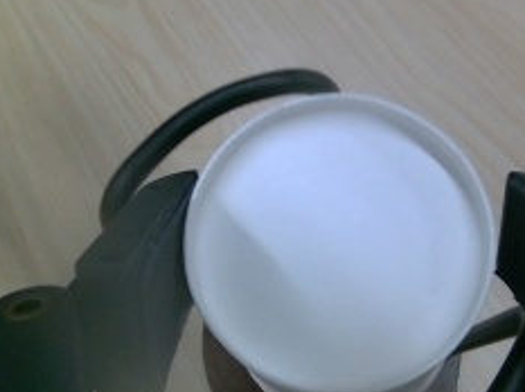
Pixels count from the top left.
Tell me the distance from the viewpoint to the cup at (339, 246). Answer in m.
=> 0.093 m
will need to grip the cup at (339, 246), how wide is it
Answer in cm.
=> 5.9 cm
